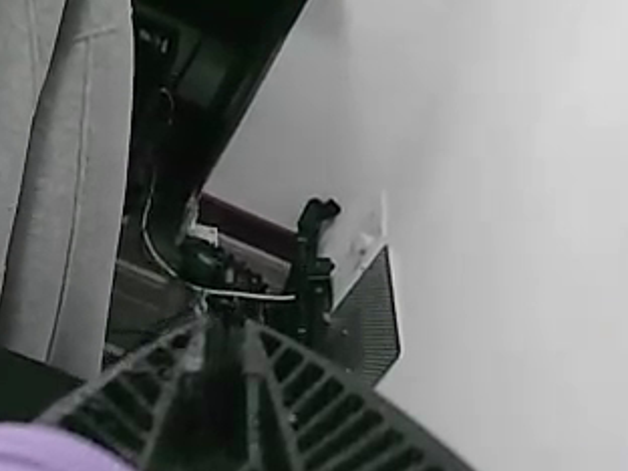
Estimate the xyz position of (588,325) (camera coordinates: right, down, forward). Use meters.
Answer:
(0.277, 0.090, 0.936)

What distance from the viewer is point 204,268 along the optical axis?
5.866ft

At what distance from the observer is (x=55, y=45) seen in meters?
0.647

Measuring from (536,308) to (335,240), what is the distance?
0.857 meters

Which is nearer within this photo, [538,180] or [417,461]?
[417,461]

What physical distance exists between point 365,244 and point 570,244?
2.214 feet

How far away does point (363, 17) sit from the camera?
1740 mm

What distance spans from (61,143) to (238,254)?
121.5 cm

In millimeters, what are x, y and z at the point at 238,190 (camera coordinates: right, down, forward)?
(-166, -99, 1984)

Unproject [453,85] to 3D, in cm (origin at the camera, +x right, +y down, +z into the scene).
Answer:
(24.3, -26.0, 157.0)

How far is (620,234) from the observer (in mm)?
941

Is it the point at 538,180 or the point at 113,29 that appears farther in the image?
the point at 538,180

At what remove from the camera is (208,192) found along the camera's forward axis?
199.8 cm

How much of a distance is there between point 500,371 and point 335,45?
2.984 feet

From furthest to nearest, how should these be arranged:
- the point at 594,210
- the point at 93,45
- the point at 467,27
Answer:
the point at 467,27 > the point at 594,210 > the point at 93,45

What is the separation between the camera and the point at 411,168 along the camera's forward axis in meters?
1.606

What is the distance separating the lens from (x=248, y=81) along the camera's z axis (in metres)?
1.822

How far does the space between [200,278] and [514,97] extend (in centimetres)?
74.9

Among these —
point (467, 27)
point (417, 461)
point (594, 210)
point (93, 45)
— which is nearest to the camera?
point (417, 461)

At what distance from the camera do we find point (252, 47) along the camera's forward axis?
70.90 inches

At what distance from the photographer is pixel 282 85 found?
1.842 meters

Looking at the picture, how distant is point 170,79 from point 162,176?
0.728ft

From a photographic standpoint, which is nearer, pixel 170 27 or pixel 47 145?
pixel 47 145
